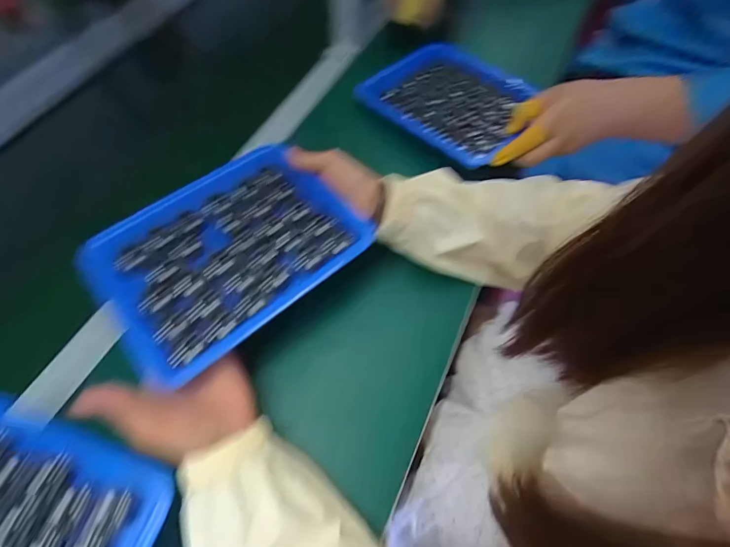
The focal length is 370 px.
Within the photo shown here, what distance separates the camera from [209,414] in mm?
280

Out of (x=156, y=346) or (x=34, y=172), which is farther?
(x=34, y=172)

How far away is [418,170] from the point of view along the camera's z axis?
0.492 m

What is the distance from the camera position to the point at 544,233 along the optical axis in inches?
14.62

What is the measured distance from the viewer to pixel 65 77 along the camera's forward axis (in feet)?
3.066

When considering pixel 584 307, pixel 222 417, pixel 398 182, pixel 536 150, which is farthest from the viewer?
pixel 536 150

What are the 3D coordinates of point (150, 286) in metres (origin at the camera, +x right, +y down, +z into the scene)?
(-0.190, 0.012, 0.330)

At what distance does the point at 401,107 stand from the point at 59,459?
1.665ft

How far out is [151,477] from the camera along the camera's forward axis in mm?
263

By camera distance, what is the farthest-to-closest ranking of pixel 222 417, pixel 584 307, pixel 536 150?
pixel 536 150
pixel 222 417
pixel 584 307

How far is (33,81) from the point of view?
0.895 metres

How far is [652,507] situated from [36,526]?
382 mm

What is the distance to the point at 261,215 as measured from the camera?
37.1cm

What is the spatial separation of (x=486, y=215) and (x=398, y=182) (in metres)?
0.093

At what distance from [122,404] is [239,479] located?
0.095 m

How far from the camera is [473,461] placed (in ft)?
1.429

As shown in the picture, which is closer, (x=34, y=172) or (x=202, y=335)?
(x=202, y=335)

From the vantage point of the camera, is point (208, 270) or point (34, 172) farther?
point (34, 172)

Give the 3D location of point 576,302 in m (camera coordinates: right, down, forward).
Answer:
(0.145, 0.020, 0.254)

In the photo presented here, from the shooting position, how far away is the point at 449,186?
37.6 cm

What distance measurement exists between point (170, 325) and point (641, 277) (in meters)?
0.341

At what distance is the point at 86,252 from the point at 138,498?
0.213 meters

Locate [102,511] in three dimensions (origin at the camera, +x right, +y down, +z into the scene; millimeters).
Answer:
(-181, 165, 257)
